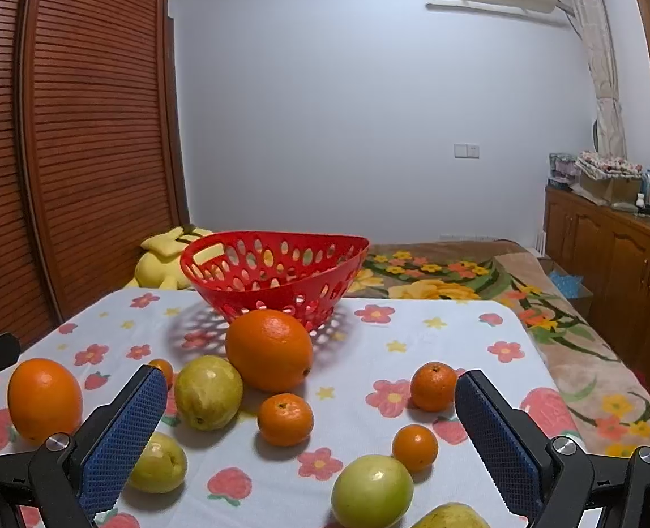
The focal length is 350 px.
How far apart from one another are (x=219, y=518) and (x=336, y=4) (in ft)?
8.202

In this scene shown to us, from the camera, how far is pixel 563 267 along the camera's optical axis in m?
1.809

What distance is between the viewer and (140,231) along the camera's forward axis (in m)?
1.193

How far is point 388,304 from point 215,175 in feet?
7.133

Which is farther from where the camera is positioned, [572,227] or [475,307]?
[572,227]

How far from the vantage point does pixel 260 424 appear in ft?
0.842

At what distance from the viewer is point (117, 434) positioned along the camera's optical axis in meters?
0.070

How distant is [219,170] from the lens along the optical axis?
2.346 metres

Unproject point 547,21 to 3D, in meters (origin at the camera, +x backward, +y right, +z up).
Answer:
(-1.600, 1.563, 1.681)

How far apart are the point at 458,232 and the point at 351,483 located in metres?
2.287

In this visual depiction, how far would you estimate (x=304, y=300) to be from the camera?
36.8 centimetres

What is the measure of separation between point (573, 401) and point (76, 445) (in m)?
0.840

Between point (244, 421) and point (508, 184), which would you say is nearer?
point (244, 421)

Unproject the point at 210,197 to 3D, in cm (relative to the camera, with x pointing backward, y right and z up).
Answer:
(-242.7, -83.1, 49.1)

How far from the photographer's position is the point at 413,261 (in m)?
1.440

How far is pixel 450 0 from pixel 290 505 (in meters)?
2.563

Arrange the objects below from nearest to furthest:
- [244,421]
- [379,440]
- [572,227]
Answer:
1. [379,440]
2. [244,421]
3. [572,227]

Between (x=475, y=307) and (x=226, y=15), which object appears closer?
(x=475, y=307)

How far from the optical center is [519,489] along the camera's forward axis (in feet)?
0.201

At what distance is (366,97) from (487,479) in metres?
2.206

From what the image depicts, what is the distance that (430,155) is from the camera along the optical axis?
211.2cm

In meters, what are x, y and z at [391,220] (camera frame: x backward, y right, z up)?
(-2.300, 0.446, 0.288)

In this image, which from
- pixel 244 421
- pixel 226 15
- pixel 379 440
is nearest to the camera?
pixel 379 440
